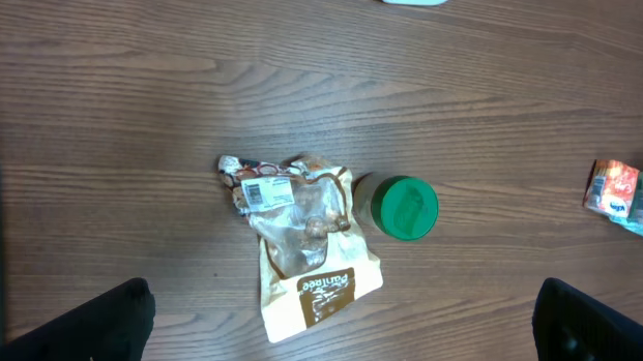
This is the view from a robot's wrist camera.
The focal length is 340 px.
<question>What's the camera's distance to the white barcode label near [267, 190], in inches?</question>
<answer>13.6</answer>
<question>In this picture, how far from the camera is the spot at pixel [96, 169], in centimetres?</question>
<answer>34.7</answer>
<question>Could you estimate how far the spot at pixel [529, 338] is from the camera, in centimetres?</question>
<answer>50.0</answer>
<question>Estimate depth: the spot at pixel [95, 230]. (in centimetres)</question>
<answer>35.1</answer>
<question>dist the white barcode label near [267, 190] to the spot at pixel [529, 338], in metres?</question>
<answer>0.461</answer>
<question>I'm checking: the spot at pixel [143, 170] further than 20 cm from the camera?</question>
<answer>Yep</answer>
